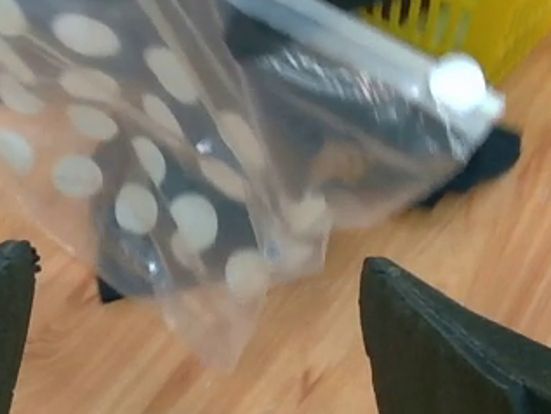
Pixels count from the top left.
Query: I'm checking: the spot at column 424, row 200 further than 20 cm from the camera?
Result: yes
Query: Relative to the camera, is the spot at column 504, row 380 farther off than the spot at column 331, row 96?
Result: no
Query: Could you estimate how far the spot at column 470, row 207 is from the camera?
Result: 49.9 cm
Query: I'd like the distance from the camera to the spot at column 381, row 199.
Result: 24.4 cm
Query: What's the depth to the spot at column 444, row 381?
Result: 10.2 cm
